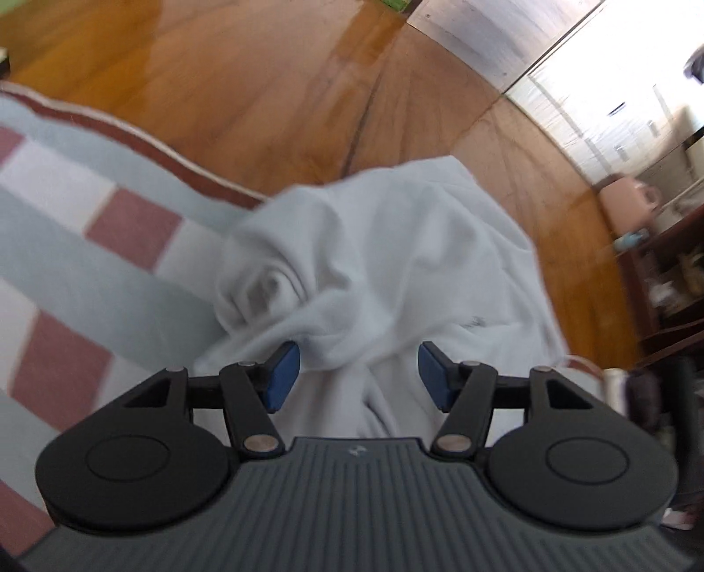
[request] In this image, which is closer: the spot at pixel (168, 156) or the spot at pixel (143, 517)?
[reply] The spot at pixel (143, 517)
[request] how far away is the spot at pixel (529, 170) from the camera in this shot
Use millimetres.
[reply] 732 mm
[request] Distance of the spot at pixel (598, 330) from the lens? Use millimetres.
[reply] 586 mm
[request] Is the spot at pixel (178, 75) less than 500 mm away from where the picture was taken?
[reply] Yep
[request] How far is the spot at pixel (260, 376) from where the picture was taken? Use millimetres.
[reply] 97 mm
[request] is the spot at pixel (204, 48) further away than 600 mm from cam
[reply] Nope
